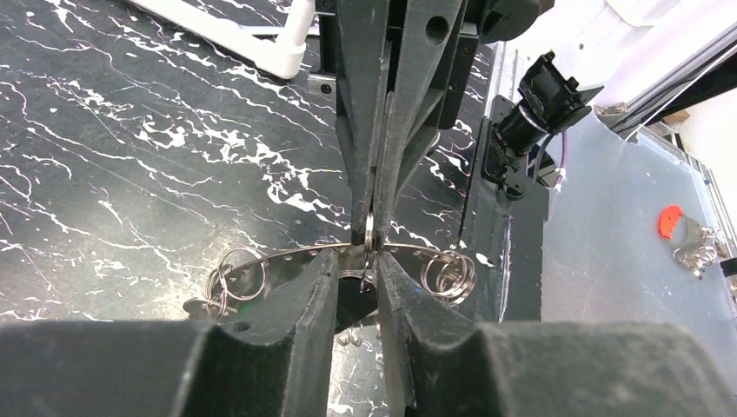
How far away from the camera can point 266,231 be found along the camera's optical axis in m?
0.354

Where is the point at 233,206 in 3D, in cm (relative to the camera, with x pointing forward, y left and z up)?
(35.4, 12.1, 0.5)

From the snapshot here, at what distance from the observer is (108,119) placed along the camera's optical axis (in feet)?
1.139

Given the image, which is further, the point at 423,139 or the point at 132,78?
the point at 132,78

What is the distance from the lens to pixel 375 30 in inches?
5.24

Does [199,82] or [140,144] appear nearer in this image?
[140,144]

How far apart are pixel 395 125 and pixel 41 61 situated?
39.6 centimetres

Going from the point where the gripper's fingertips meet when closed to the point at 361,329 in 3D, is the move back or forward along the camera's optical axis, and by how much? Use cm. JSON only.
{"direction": "forward", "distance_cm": 19.4}

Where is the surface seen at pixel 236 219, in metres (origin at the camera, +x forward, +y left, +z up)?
(0.348, 0.116, -0.007)

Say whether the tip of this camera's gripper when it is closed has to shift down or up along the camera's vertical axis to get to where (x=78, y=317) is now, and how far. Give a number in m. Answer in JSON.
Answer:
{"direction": "down", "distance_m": 0.058}

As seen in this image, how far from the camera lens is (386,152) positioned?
13.8cm

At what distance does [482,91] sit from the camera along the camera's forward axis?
0.635 m

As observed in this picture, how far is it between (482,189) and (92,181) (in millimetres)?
437

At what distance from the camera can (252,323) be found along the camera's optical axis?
0.075 metres

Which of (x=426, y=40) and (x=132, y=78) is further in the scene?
(x=132, y=78)

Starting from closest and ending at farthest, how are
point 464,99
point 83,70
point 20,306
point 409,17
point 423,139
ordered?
1. point 409,17
2. point 423,139
3. point 20,306
4. point 83,70
5. point 464,99

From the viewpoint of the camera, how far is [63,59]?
0.360 meters

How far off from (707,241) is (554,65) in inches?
19.44

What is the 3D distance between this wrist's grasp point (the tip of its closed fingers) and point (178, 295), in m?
0.211

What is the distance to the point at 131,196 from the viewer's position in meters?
0.321

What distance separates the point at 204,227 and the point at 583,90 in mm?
459

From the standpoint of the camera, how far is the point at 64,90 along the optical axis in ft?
1.131

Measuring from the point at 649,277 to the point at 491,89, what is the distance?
38.6cm

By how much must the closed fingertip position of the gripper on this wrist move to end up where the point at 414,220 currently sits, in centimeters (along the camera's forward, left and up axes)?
(28.4, -6.4, 0.8)

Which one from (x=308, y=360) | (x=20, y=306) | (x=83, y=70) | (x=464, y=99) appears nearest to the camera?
(x=308, y=360)

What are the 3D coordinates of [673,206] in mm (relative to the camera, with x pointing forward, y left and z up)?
(693, -584, 11)

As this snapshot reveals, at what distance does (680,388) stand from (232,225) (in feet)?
1.133
